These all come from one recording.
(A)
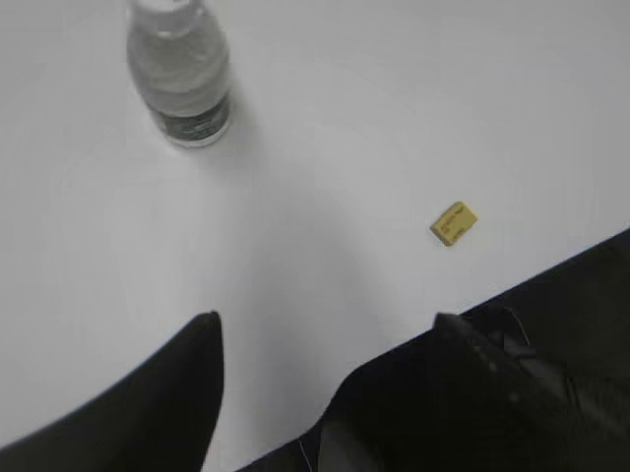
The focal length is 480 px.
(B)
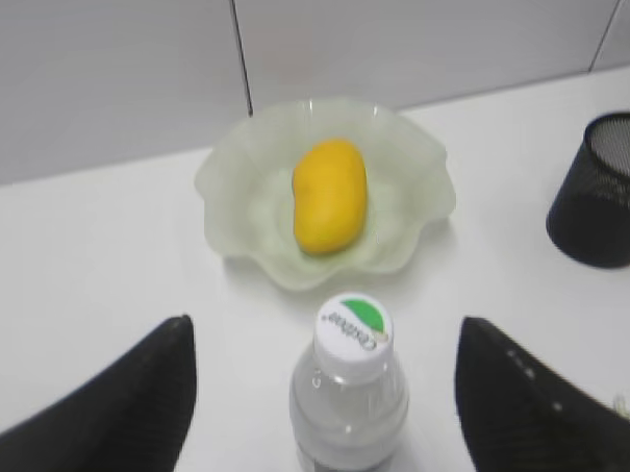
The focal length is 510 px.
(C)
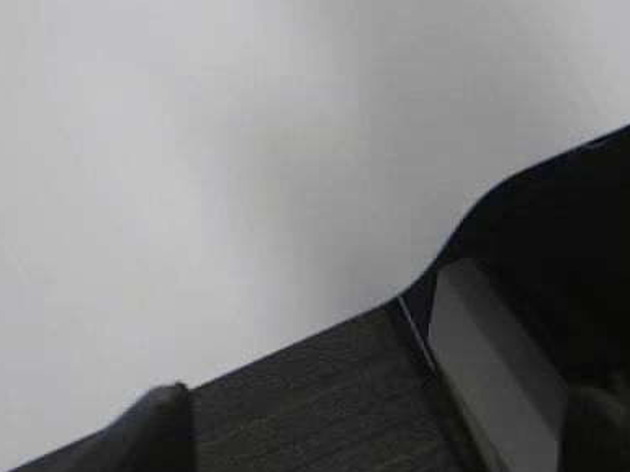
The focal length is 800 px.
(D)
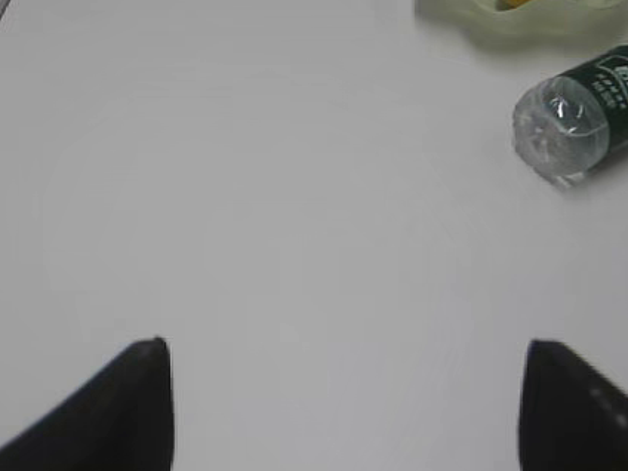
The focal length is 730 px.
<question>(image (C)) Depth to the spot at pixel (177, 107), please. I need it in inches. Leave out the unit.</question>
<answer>10.3</answer>
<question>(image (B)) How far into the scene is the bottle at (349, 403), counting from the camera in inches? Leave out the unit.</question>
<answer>8.7</answer>
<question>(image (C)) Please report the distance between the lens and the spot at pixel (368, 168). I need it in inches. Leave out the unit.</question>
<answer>10.5</answer>
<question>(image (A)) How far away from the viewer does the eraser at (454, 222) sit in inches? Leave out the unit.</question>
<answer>15.2</answer>
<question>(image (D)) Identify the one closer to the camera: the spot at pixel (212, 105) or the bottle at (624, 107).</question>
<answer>bottle at (624, 107)</answer>
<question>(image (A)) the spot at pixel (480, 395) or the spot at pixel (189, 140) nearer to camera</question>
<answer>spot at pixel (480, 395)</answer>
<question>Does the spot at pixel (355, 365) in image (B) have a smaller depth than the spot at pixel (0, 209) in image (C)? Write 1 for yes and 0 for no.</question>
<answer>1</answer>
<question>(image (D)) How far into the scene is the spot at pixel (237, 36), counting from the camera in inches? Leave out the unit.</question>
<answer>22.1</answer>
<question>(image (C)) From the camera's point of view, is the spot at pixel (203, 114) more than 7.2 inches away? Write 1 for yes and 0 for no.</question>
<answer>1</answer>
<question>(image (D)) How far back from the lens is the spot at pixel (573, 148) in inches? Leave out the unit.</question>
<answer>16.4</answer>
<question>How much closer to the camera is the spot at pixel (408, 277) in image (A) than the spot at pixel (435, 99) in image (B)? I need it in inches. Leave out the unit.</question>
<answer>6.8</answer>
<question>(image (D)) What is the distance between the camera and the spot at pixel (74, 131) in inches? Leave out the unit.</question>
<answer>19.9</answer>
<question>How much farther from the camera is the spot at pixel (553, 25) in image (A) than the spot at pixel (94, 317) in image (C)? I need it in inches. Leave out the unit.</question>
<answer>6.0</answer>
